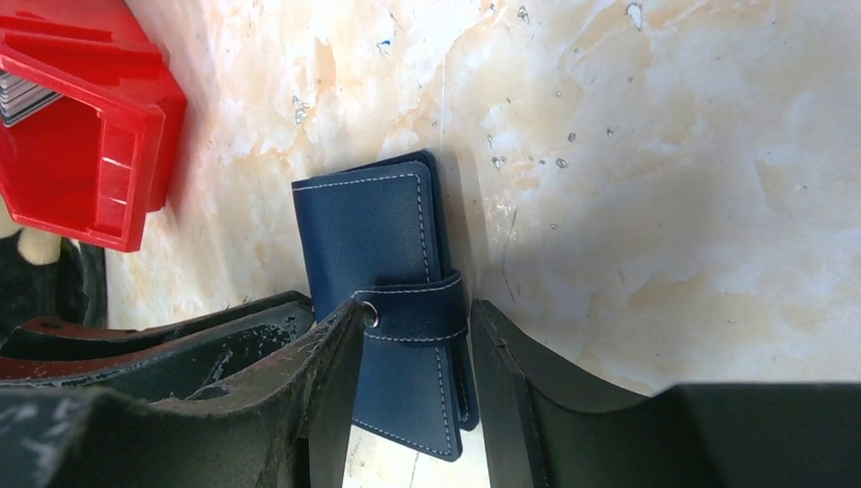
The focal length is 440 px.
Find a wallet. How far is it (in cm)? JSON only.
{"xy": [369, 207], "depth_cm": 15.7}
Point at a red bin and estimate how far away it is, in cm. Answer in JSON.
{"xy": [87, 155], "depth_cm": 30.3}
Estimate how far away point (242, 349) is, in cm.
18.3
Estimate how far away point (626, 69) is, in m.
0.108
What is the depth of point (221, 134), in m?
0.241
